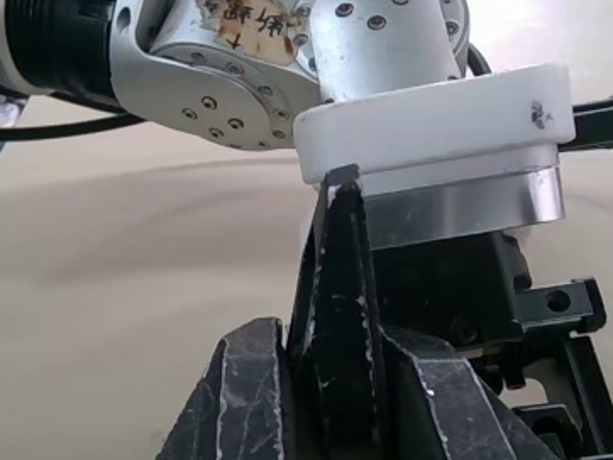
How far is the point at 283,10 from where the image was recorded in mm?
215

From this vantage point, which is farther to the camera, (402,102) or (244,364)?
(402,102)

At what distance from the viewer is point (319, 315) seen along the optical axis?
3.06 inches

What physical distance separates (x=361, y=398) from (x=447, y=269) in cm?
6.2

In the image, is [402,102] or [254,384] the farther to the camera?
[402,102]

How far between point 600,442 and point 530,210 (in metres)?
0.045

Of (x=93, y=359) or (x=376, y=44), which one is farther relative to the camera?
(x=93, y=359)

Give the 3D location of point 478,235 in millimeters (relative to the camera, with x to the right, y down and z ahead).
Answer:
(34, 1, 132)

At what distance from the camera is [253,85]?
223 millimetres

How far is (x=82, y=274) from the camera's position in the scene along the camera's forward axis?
26.6 centimetres

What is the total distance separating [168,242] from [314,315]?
20.6 centimetres

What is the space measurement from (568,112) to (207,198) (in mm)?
204

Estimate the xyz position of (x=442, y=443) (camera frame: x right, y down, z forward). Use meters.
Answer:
(0.013, 0.021, 0.065)

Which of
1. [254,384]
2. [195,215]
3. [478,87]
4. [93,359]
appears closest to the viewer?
[254,384]

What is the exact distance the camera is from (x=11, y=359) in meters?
0.234

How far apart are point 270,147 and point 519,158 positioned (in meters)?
0.142

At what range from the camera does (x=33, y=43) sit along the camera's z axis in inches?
9.24

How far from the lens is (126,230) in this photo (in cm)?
28.7

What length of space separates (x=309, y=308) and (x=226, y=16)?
0.160m

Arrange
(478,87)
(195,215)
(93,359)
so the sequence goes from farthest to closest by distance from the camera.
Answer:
(195,215) > (93,359) > (478,87)

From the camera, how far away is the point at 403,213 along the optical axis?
0.394ft

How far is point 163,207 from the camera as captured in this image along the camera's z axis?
0.298 meters

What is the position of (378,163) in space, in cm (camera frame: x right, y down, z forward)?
(1.2, -1.1, 11.7)
